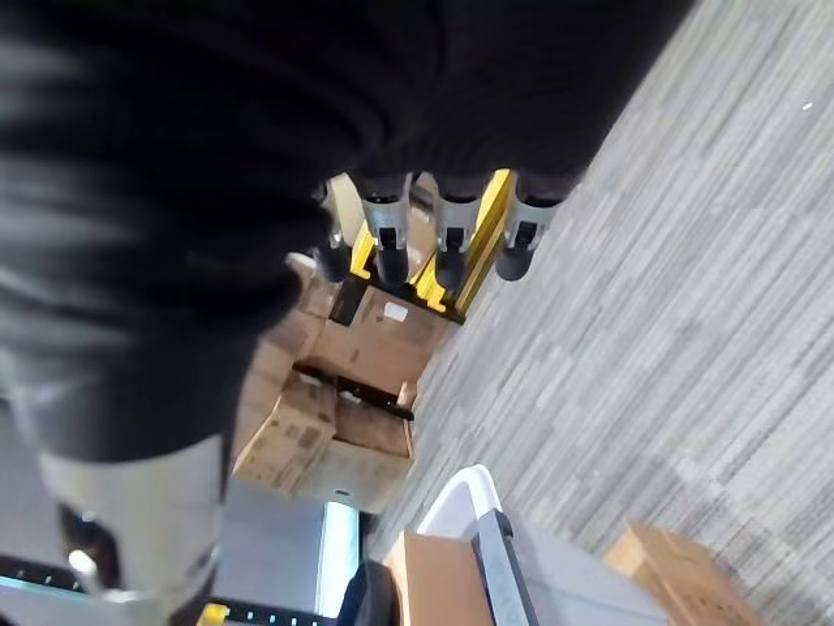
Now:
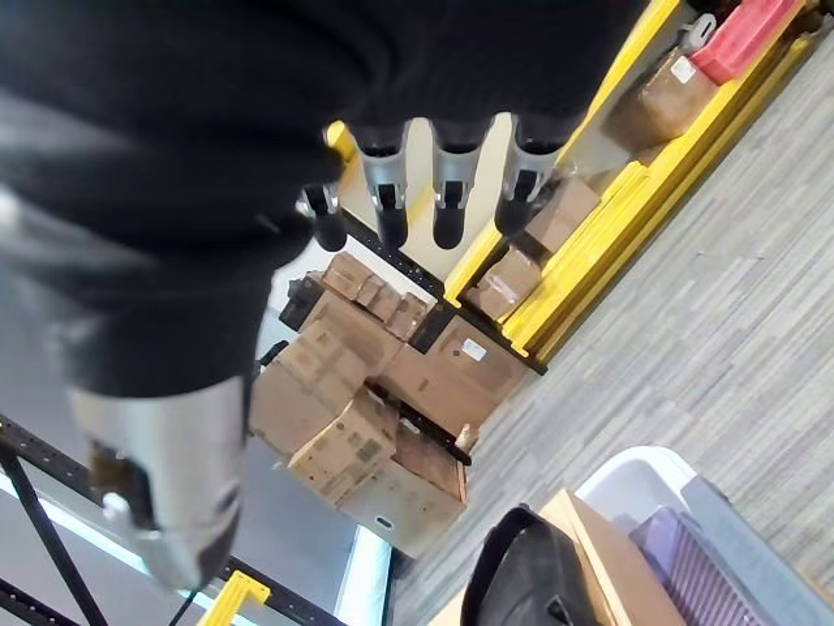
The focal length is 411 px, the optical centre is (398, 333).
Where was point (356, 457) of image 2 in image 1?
[298, 446]
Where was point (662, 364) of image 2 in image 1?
[550, 309]
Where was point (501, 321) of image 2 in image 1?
[413, 282]
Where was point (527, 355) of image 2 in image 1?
[444, 309]
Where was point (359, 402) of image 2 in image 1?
[288, 394]
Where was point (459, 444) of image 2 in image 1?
[401, 402]
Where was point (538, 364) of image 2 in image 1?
[458, 314]
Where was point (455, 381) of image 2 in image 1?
[384, 345]
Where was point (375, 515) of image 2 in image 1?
[333, 489]
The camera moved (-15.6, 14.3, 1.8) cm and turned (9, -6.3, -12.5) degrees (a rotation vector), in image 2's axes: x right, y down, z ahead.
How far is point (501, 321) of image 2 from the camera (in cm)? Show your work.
In image 1: (413, 282)
Lens distortion: small
Without the rotation = (413, 282) rotated by (-9, 6.3, 12.5) degrees = (462, 356)
Disparity in x = 462 - 501 = -39 px
Pixels from centre = 462 - 398 = 64 px
Depth = (focal length * move right - pixels from centre * move ahead) / disparity = (411 * (-15.6) - 64 * 1.8) / (-39) = (-6411.6 - 115.2) / (-39) = -6526.8 / (-39) = 167.4 cm
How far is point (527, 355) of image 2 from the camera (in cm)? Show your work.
In image 1: (444, 309)
Lens distortion: small
Without the rotation = (444, 309) rotated by (-9, 6.3, 12.5) degrees = (488, 389)
Disparity in x = 488 - 527 = -39 px
Pixels from centre = 488 - 398 = 90 px
Depth = (focal length * move right - pixels from centre * move ahead) / disparity = (411 * (-15.6) - 90 * 1.8) / (-39) = (-6411.6 - 162) / (-39) = -6573.6 / (-39) = 168.6 cm
